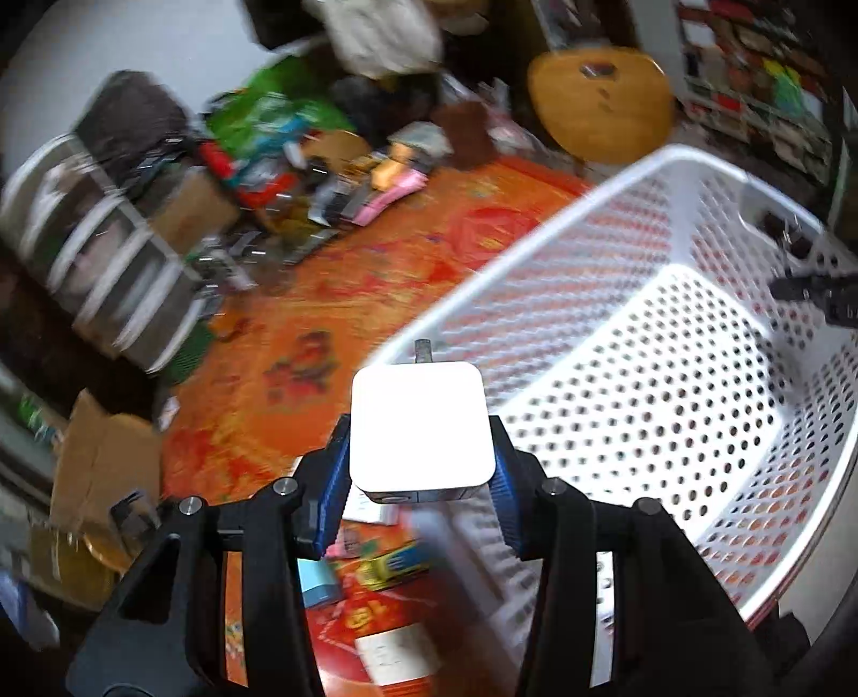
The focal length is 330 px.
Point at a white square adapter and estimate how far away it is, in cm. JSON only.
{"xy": [421, 436], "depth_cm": 9.9}
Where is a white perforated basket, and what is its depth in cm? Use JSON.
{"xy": [633, 347], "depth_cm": 23.0}
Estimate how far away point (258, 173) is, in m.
0.508
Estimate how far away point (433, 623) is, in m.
0.190
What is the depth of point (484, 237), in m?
0.402
